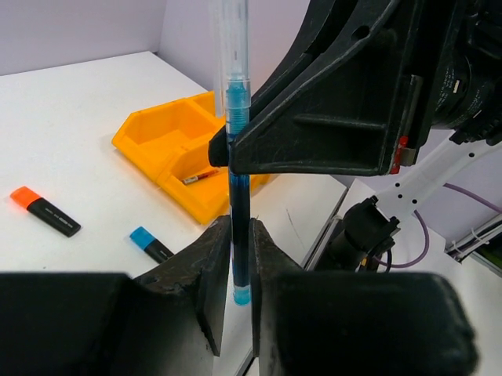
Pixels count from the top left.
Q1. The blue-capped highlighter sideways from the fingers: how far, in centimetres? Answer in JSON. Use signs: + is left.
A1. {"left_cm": 15.7}

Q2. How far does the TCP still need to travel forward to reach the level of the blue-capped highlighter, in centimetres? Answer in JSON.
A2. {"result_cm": 15.4}

